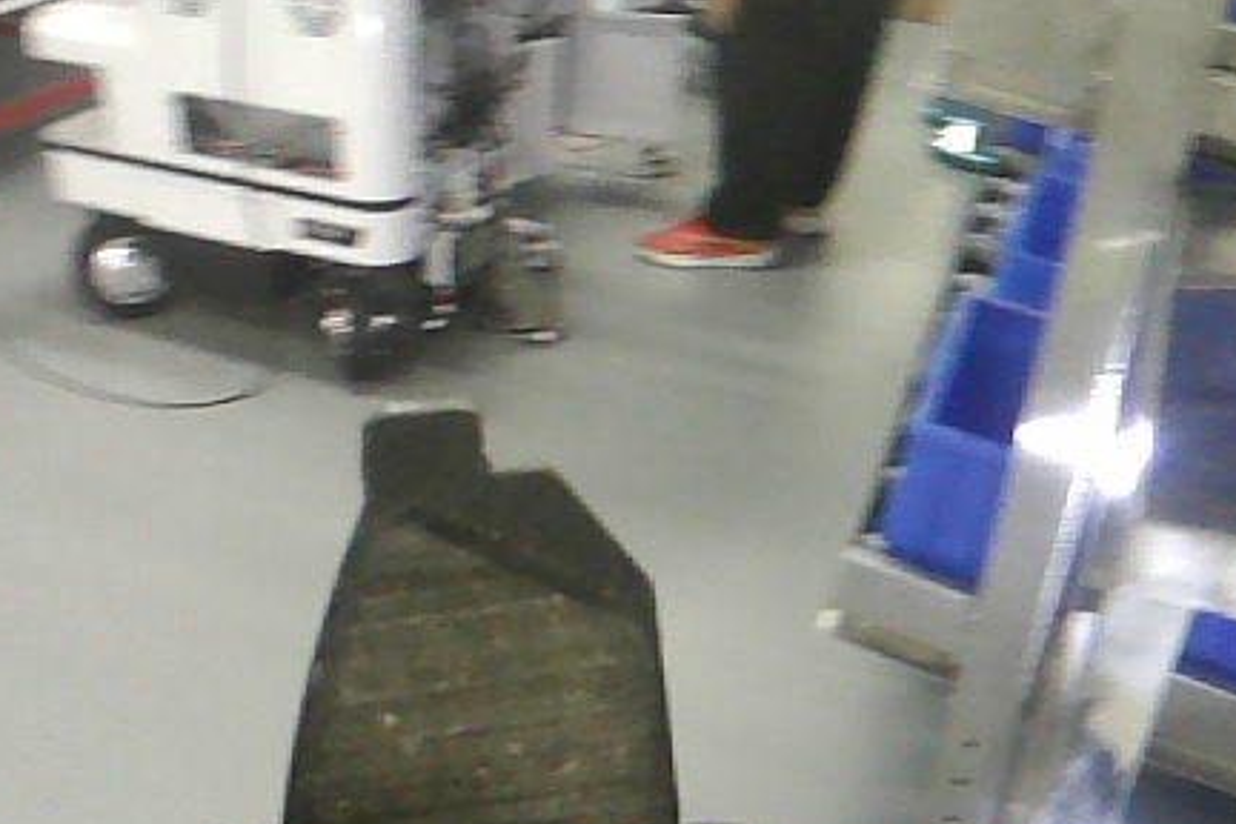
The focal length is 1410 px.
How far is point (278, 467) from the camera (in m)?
2.199
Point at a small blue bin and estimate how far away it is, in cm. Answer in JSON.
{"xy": [948, 490], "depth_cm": 129.6}
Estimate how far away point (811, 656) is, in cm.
185.7
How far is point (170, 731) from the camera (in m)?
1.688
